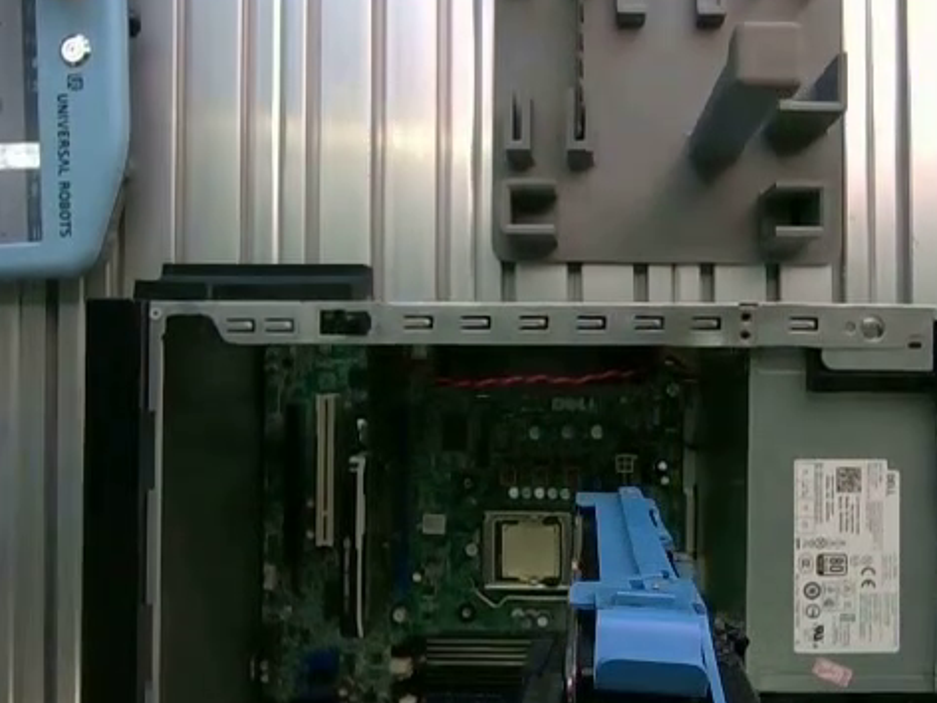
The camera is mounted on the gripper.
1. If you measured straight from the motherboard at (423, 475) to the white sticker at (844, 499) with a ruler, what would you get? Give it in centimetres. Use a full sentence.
The Euclidean distance from the motherboard at (423, 475) to the white sticker at (844, 499) measures 24.2 centimetres.
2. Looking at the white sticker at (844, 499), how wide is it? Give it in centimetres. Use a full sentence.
The width across the white sticker at (844, 499) works out to 4.1 centimetres.
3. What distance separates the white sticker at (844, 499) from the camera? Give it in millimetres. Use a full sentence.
The camera is separated from the white sticker at (844, 499) by 314 millimetres.
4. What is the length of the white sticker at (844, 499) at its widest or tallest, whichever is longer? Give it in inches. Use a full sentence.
The span of the white sticker at (844, 499) along its longest direction is 3.0 inches.
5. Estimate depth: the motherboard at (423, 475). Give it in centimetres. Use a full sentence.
The motherboard at (423, 475) appears at a camera distance of 45.3 centimetres.
